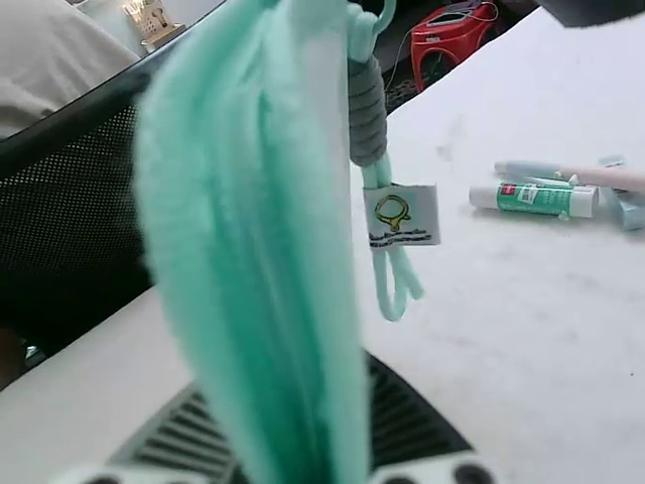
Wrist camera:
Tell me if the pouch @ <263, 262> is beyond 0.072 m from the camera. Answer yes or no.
yes
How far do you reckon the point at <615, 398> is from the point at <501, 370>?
0.048 m
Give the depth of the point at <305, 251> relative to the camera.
0.115 m
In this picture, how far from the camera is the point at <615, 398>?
0.193 m
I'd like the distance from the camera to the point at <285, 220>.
0.115 m
